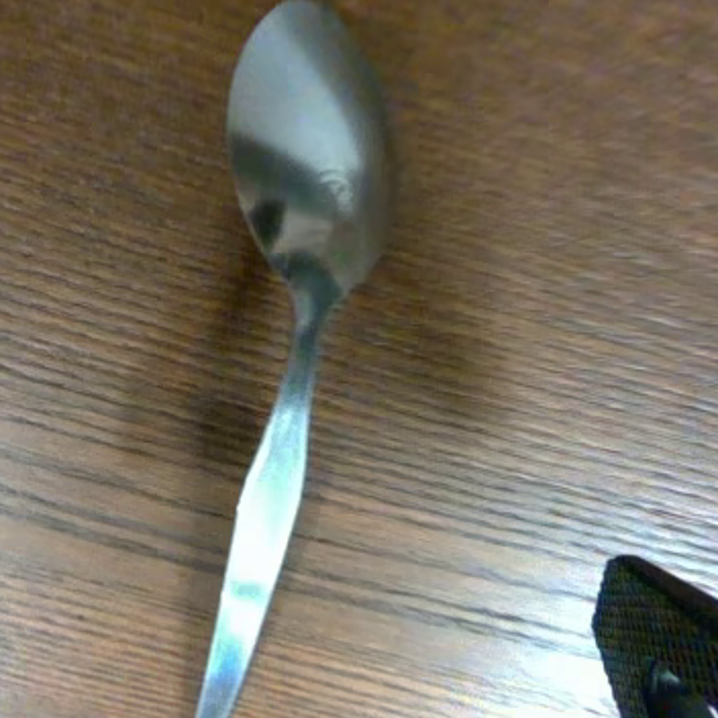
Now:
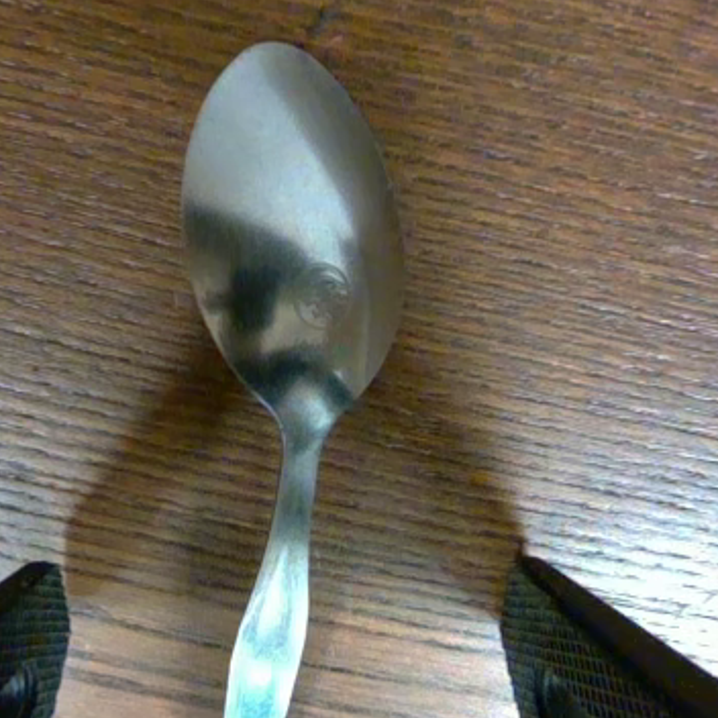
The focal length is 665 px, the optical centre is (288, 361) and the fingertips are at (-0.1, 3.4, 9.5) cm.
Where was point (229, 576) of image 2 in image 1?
[234, 453]
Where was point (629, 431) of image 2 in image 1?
[572, 340]
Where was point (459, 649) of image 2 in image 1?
[427, 526]
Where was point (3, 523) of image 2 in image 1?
[47, 398]
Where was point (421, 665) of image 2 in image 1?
[393, 539]
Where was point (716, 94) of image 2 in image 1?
[649, 65]
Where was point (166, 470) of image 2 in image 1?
[190, 356]
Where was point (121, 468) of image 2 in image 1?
[153, 353]
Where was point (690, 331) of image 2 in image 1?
[624, 258]
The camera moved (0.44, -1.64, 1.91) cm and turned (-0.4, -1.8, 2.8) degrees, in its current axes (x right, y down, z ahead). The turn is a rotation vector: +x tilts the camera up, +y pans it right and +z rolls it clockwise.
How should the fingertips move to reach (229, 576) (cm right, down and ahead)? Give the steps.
In image 1: (234, 453)
Lens distortion: small
Without the rotation = (234, 453) rotated by (0.4, 1.8, -2.8) degrees = (259, 450)
Parallax in y = 450 - 576 = -126 px
Pixels from centre = 450 - 361 = 89 px
Depth = (focal length × move down - pixels from centre × move ahead) / parallax = (665 × (-1.64) - 89 × 1.91) / (-126) = (-1090.6 - 169.99) / (-126) = -1260.59 / (-126) = 10.0 cm
Right of the camera = (x - centre x) × depth / focal length = (229 - 288) × 10.0 / 665 = -0.9 cm
Down from the camera = (y - centre y) × depth / focal length = (576 - 361) × 10.0 / 665 = 3.2 cm
From the fingertips = (right, down, depth) - fingertips = (-0.9, 3.2, 10.0) - (-0.1, 3.4, 9.5) = (-0.8, -0.2, 0.5) cm
Between the fingers? yes
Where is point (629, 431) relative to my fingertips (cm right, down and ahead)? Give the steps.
In image 1: (572, 340)
Lens distortion: small
Without the rotation = (572, 340) rotated by (0.4, 1.8, -2.8) degrees = (596, 320)
Parallax in y = 320 - 431 = -111 px
Pixels from centre = 320 - 361 = -41 px
Depth = (focal length × move down - pixels from centre × move ahead) / parallax = (665 × (-1.64) - (-41) × 1.91) / (-111) = (-1090.6 - (-78.31)) / (-111) = -1012.29 / (-111) = 9.1 cm
Right of the camera = (x - centre x) × depth / focal length = (629 - 288) × 9.1 / 665 = 4.7 cm
Down from the camera = (y - centre y) × depth / focal length = (431 - 361) × 9.1 / 665 = 1.0 cm
From the fingertips = (right, down, depth) - fingertips = (4.7, 1.0, 9.1) - (-0.1, 3.4, 9.5) = (4.8, -2.4, -0.4) cm
Between the fingers? no
